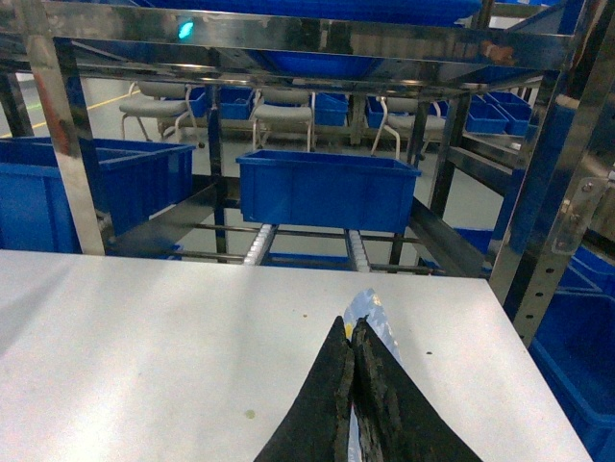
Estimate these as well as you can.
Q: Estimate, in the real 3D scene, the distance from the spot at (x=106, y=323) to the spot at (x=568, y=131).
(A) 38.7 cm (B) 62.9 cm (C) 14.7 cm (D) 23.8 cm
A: (B)
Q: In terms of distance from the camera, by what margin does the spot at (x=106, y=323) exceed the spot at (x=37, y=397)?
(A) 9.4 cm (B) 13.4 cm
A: (A)
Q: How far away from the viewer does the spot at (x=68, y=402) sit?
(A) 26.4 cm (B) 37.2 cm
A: (B)
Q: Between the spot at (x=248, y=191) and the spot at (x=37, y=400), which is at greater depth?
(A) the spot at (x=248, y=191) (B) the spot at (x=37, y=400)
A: (A)
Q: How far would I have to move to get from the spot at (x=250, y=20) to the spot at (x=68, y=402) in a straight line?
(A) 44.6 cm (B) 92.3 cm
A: (A)
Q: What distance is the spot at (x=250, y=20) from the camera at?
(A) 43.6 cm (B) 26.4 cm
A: (A)
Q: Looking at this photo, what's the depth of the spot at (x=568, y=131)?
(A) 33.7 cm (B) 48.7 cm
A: (B)
